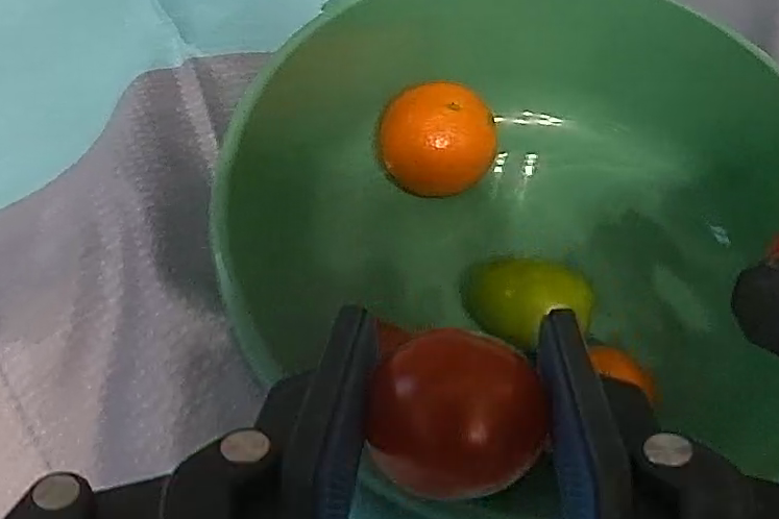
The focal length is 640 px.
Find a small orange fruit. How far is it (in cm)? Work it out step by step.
Pixel: (437, 137)
Opposite edges: (377, 145), (496, 134)
Span in the image = sqrt((496 - 377)^2 + (145 - 134)^2) = 120 px
True span ≈ 4.6 cm
Depth = focal length * true span / span in the image = 640 * 4.6 / 120 = 24.5 cm
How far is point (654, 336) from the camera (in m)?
0.23
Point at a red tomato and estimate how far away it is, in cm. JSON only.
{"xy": [454, 409], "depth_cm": 9.5}
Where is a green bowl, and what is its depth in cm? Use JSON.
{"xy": [657, 150], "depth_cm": 26.8}
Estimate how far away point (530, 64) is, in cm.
26.3
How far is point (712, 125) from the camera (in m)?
0.25
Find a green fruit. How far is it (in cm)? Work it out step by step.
Pixel: (512, 292)
Opposite edges: (465, 304), (592, 304)
Span in the image = 592 - 465 = 127 px
True span ≈ 4.4 cm
Depth = focal length * true span / span in the image = 640 * 4.4 / 127 = 22.2 cm
